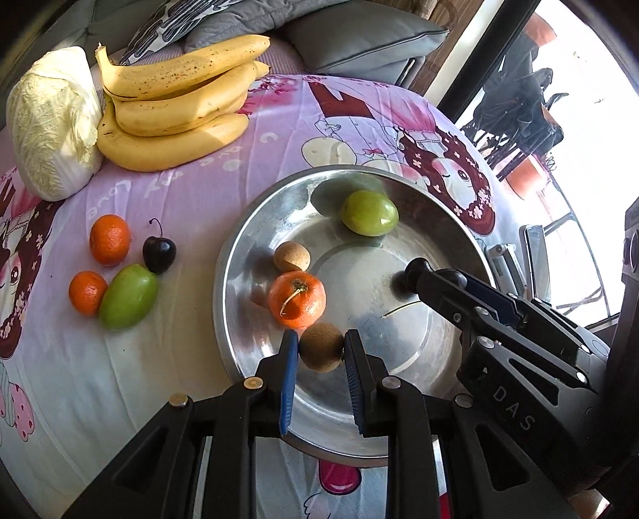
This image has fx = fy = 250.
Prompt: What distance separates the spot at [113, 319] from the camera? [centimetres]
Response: Roughly 11.9 centimeters

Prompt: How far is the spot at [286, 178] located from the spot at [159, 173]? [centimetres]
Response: Roughly 13.5 centimeters

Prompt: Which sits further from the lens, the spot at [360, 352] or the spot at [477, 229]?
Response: The spot at [477, 229]

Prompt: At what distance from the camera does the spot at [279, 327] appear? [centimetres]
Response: Roughly 16.6 centimeters

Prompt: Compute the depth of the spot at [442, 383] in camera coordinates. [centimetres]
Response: Roughly 17.4 centimeters

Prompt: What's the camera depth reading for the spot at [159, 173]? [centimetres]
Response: Roughly 19.0 centimeters

